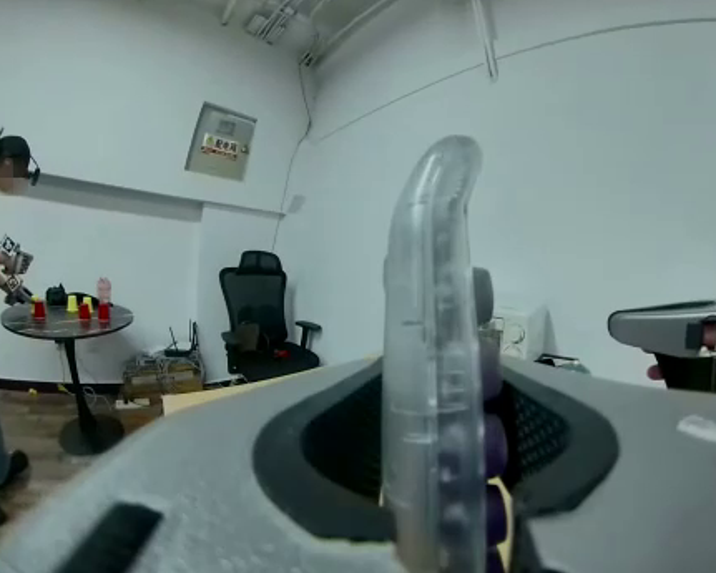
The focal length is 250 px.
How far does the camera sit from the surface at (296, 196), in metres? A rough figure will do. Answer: The depth is 2.08 m.
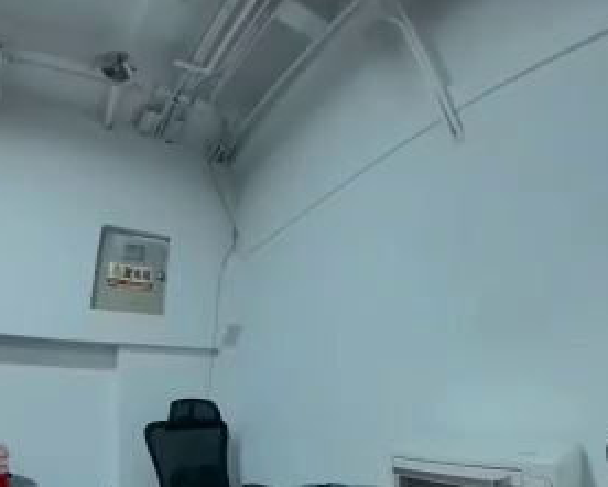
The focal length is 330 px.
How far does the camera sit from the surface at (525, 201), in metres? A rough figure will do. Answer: The depth is 0.89 m.
